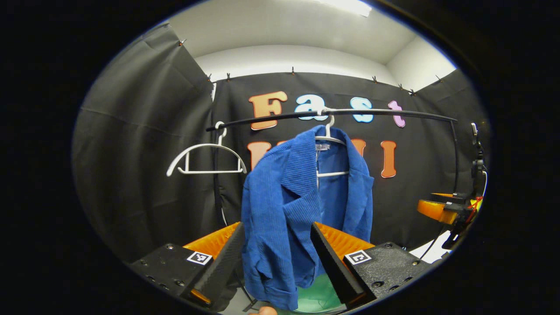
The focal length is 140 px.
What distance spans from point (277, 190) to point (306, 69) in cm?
132.2

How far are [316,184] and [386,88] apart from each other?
1314 millimetres

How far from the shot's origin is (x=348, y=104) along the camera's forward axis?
86.0 cm

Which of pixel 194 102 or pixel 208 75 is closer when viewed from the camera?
pixel 194 102

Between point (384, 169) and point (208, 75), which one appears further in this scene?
point (208, 75)

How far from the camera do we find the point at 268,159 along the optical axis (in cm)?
24.4

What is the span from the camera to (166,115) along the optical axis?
46.8cm

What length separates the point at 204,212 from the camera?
0.723 metres

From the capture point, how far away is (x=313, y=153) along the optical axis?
254mm

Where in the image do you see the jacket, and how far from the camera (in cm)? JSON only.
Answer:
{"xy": [302, 205], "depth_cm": 23.6}

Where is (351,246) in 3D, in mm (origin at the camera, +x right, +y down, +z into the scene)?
(56, 77, 77)

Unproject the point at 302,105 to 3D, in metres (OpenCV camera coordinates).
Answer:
(0.161, -0.424, 0.894)

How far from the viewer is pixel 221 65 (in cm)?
120.9

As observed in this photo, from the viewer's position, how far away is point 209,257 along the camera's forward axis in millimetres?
61

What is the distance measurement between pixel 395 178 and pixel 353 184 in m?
0.753

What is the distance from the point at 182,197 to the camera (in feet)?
1.844

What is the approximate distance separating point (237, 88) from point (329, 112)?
990mm

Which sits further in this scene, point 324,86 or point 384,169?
point 324,86
